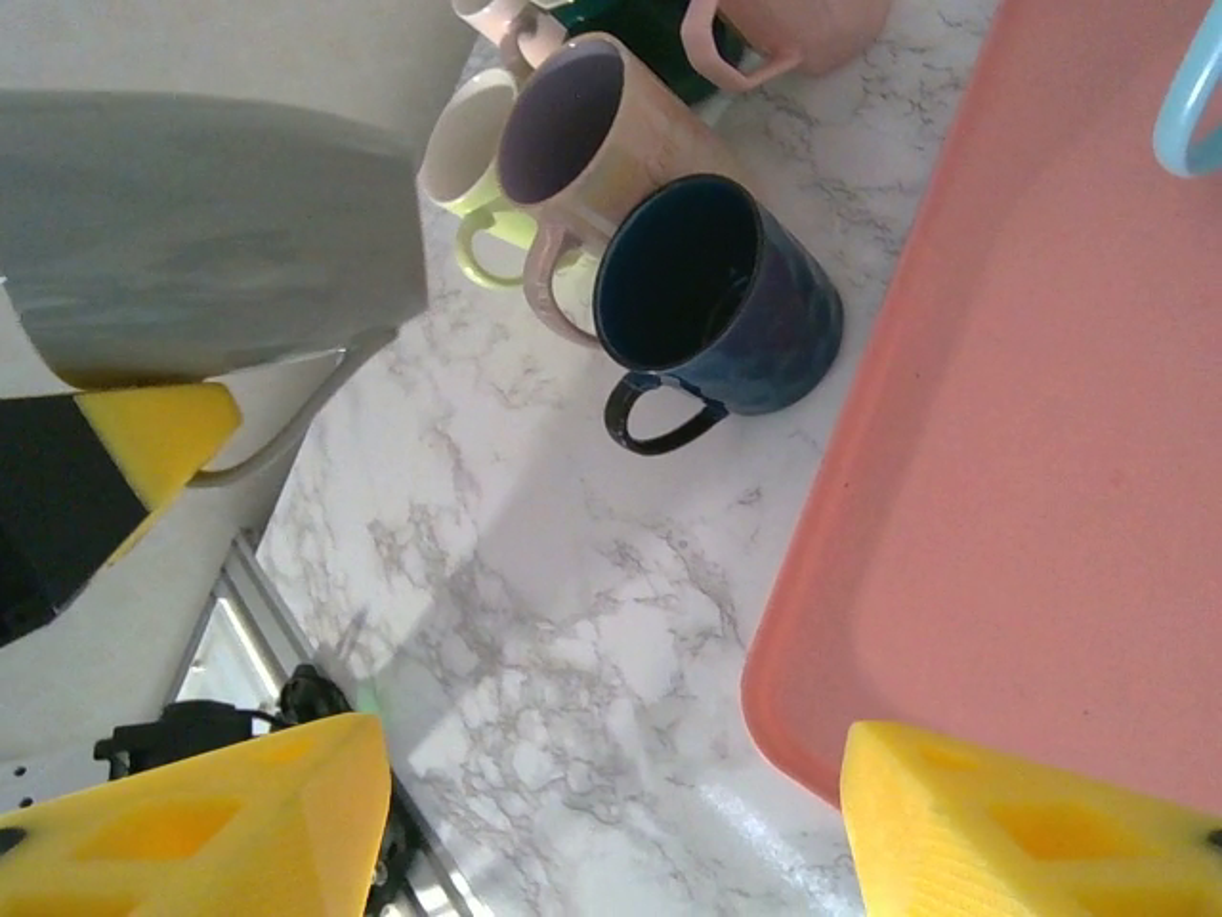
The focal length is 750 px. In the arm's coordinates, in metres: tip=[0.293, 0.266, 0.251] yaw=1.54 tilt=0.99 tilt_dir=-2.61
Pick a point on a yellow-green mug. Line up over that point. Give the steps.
Yellow-green mug: at (468, 144)
Spot straight below the gripper: (1043, 746)
Offset right in the image ≈ -0.228 m
Offset up in the image ≈ 0.337 m
Image right, in the arm's axes = (cos(yaw), sin(yaw)) = (cos(1.54), sin(1.54)) = (0.031, 1.000)
Image up, in the arm's axes = (-sin(yaw), cos(yaw)) = (-1.000, 0.031)
Move = offset right × image right + offset up × image up = -0.228 × (0.031, 1.000) + 0.337 × (-1.000, 0.031) = (-0.344, -0.218) m
Target = tip + move = (0.293, 0.266) + (-0.344, -0.218) = (-0.051, 0.048) m
Distance to move = √((-0.344)² + (-0.218)²) = 0.407 m
Already lined up (within 0.02 m)? 0.407 ≥ 0.02, so no
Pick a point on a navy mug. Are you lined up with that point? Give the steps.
Navy mug: at (716, 297)
Spot straight below the gripper: (1043, 746)
Offset right in the image ≈ -0.112 m
Offset up in the image ≈ 0.221 m
Image right, in the arm's axes = (cos(yaw), sin(yaw)) = (cos(1.54), sin(1.54)) = (0.031, 1.000)
Image up, in the arm's axes = (-sin(yaw), cos(yaw)) = (-1.000, 0.031)
Move = offset right × image right + offset up × image up = -0.112 × (0.031, 1.000) + 0.221 × (-1.000, 0.031) = (-0.224, -0.105) m
Target = tip + move = (0.293, 0.266) + (-0.224, -0.105) = (0.069, 0.161) m
Distance to move = √((-0.224)² + (-0.105)²) = 0.247 m
Lined up (within 0.02 m)? 0.247 ≥ 0.02, so no
